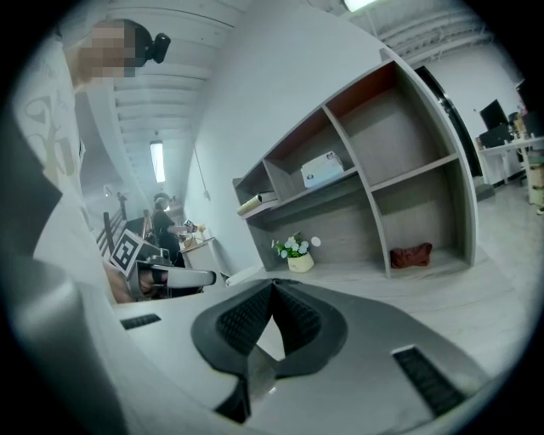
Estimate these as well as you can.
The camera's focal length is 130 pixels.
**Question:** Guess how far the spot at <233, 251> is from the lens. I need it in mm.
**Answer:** Close to 1445 mm.

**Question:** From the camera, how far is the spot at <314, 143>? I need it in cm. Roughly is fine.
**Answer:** That's 47 cm.

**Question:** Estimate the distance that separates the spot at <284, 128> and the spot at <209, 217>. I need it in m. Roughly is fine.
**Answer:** About 1.61 m apart.

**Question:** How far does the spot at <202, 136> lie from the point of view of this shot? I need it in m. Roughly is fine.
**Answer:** It's about 1.30 m away.

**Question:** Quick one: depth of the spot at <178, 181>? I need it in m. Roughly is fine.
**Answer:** Its depth is about 2.59 m.

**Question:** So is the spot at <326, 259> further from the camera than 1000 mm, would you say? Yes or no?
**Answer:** no

